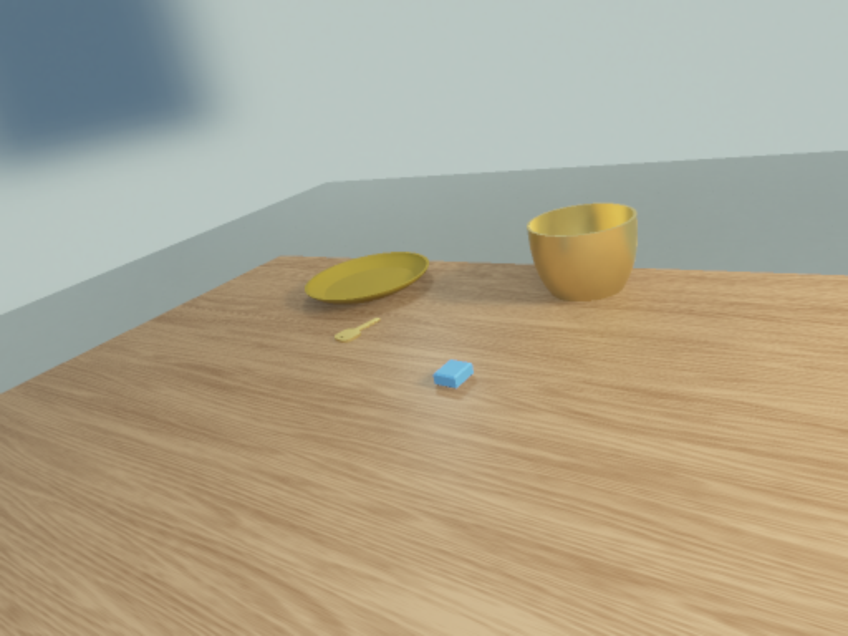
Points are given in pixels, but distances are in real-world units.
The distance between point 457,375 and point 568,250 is 17.1 cm.
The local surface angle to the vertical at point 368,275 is 88°.
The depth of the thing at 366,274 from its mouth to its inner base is 1.3 cm.
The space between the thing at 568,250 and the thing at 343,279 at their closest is 14.1 cm.
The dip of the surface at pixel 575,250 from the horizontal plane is 88°.
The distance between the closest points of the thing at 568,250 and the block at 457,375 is 14.5 cm.
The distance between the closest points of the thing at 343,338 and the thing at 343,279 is 3.6 cm.
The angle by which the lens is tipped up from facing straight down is 67°.
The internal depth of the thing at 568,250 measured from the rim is 6.7 cm.
